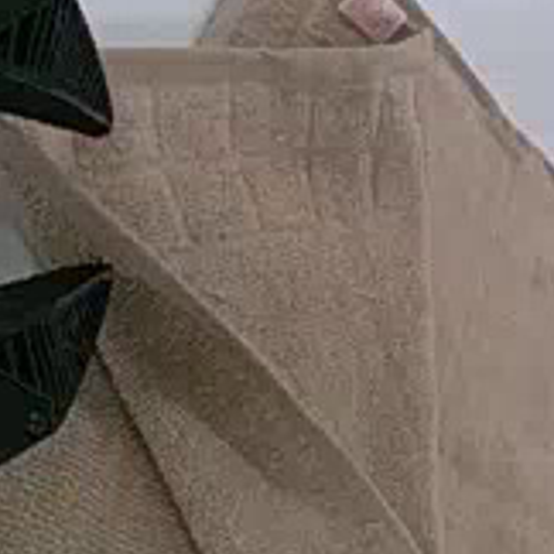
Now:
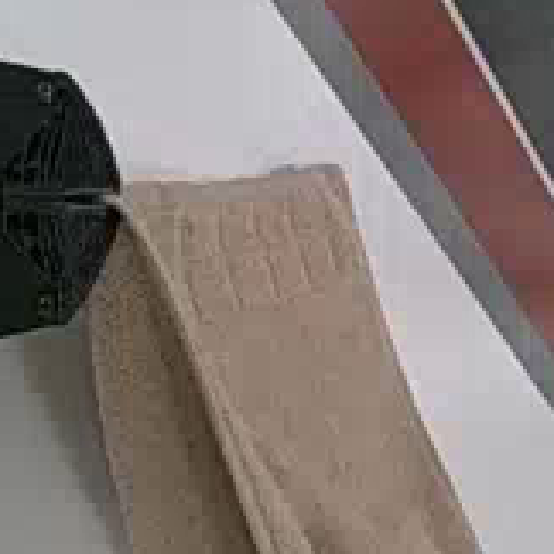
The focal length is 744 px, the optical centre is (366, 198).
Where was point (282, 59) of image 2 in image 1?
out of view
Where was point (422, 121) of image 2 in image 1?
out of view
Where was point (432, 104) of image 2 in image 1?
out of view
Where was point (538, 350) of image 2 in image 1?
out of view
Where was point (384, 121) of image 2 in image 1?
out of view
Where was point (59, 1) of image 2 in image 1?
out of view
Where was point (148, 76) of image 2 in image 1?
out of view
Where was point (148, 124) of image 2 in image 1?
out of view
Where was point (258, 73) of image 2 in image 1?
out of view
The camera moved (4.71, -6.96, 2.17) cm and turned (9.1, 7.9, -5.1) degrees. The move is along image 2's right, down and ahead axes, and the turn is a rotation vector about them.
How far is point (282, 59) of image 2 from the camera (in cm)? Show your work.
In image 1: out of view, so can't triangulate
Depth ≈ 46.5 cm
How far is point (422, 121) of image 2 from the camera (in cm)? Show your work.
In image 1: out of view, so can't triangulate
Depth ≈ 269.7 cm
